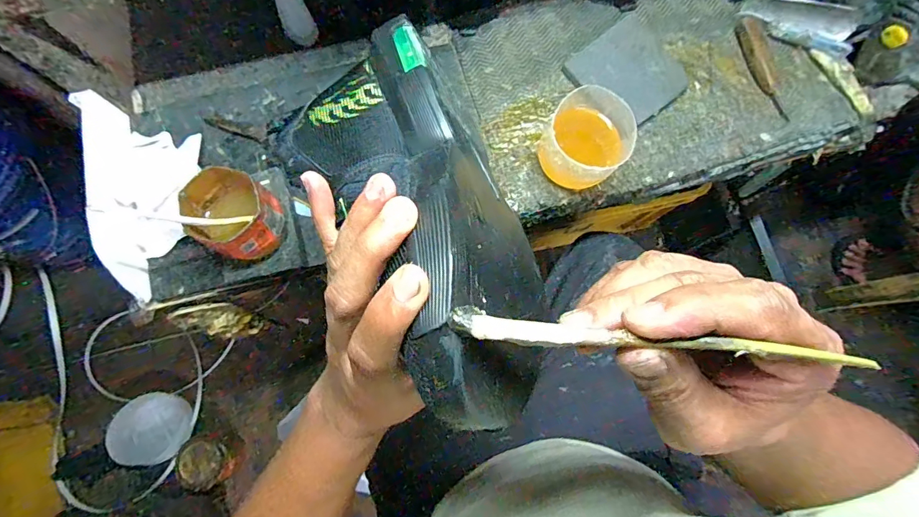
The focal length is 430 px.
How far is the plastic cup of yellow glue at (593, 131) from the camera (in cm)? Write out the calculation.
Opposite edges: (616, 93), (558, 186)
True size across the line of sight ≈ 12.5 cm
Size in pixels = sqrt((616 - 558)^2 + (186 - 93)^2) = 110 px
Distance = focal length * true size / size in pixels = 430 * 12.5 / 110 = 48.9 cm
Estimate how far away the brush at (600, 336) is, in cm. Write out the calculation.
Opposite edges: (450, 320), (877, 369)
True size across the line of sight ≈ 15.0 cm
Size in pixels = sqrt((877 - 450)^2 + (369 - 320)^2) = 430 px
Distance = focal length * true size / size in pixels = 430 * 15.0 / 430 = 15.0 cm
